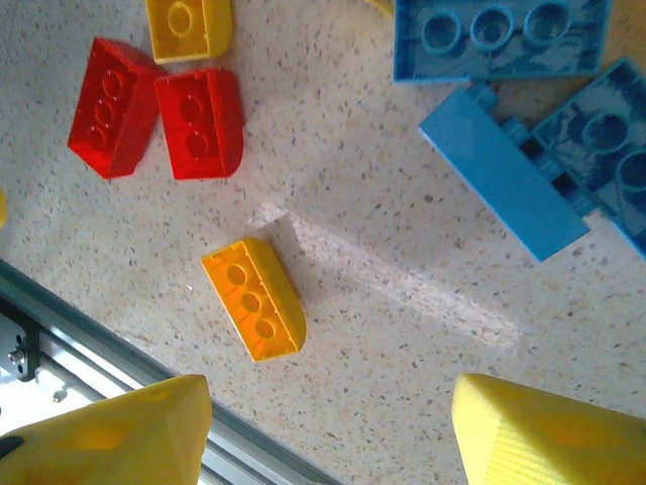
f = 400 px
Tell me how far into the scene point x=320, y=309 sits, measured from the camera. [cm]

21.5cm from the camera.

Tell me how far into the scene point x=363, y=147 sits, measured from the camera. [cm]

17.8cm from the camera.

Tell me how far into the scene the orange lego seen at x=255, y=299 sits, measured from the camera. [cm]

20.3cm from the camera.

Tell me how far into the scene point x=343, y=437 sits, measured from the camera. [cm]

23.8cm from the camera.

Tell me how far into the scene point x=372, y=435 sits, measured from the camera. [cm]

22.9cm from the camera.

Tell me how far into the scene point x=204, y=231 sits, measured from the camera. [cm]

22.9cm from the camera.

